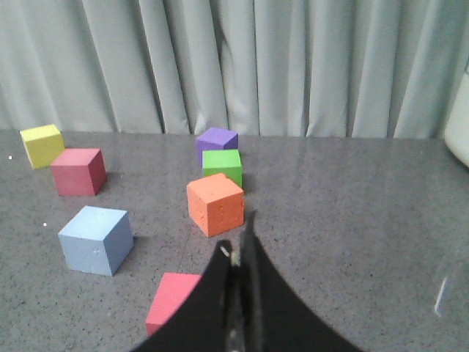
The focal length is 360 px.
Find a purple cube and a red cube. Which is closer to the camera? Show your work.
Purple cube: at (215, 138), depth: about 66.0 cm
Red cube: at (78, 171), depth: about 58.4 cm
Comparison: 58.4 < 66.0
Closer to the camera: red cube
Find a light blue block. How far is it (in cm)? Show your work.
Position in the image: (97, 240)
Opposite edges: (59, 236), (132, 244)
Apparent size = sqrt((132 - 59)^2 + (244 - 236)^2) = 73 px
Physical size: about 9.3 cm
Depth = focal length * physical size / apparent size = 360 * 9.3 / 73 = 45.9 cm
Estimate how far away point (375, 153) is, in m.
0.728
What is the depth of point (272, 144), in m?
0.772
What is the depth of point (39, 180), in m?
0.652
